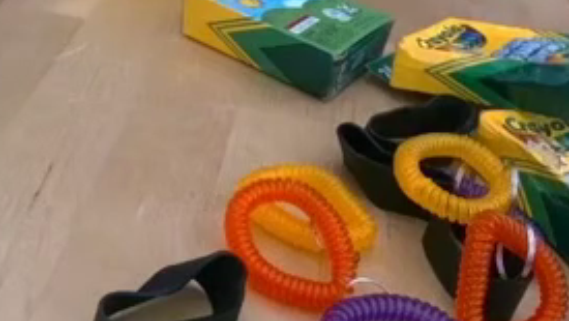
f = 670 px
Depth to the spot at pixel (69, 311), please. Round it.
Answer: 25 centimetres
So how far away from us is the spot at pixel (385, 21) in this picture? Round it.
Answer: 45 centimetres
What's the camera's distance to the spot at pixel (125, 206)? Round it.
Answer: 31 centimetres
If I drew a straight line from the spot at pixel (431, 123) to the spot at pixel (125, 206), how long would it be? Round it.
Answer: 17 centimetres
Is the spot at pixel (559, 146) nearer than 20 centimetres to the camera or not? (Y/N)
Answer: N
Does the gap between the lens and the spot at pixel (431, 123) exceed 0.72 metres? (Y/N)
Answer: N
